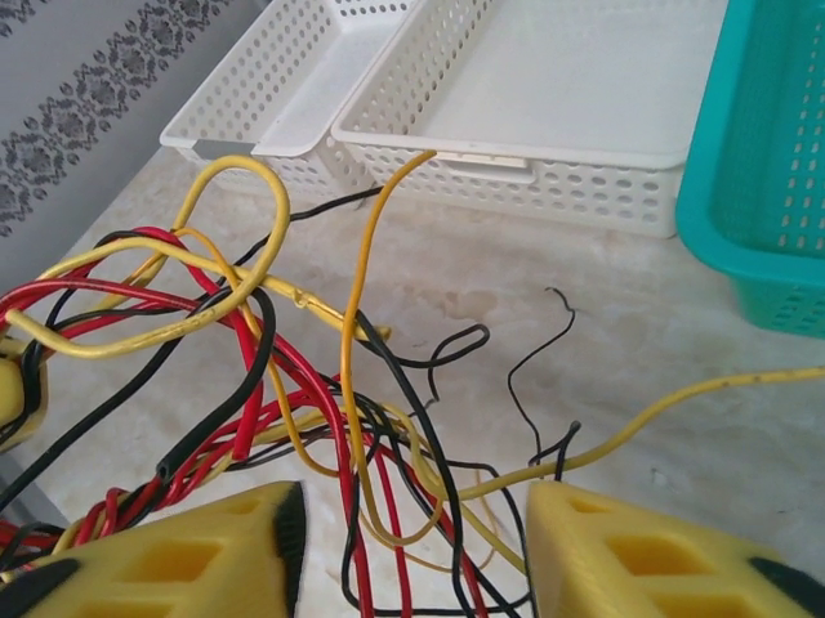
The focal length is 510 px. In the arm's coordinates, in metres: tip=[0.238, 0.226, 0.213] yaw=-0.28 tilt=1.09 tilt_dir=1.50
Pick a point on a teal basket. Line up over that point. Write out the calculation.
Teal basket: pixel (761, 193)
Where the gripper would land: (563, 598)
Error right in the image ≈ 0.158 m
Error up in the image ≈ 0.212 m
Image right, in the arm's axes = (cos(yaw), sin(yaw)) = (cos(-0.28), sin(-0.28)) = (0.961, -0.276)
Image up, in the arm's axes = (-sin(yaw), cos(yaw)) = (0.276, 0.961)
Move = error right × image right + error up × image up = 0.158 × (0.961, -0.276) + 0.212 × (0.276, 0.961) = (0.210, 0.160) m
Goal = tip + move = (0.238, 0.226) + (0.210, 0.160) = (0.448, 0.386) m
Distance to move = √(0.210² + 0.160²) = 0.264 m
Lined up before the move (within 0.02 m)? 0.264 ≥ 0.02, so no
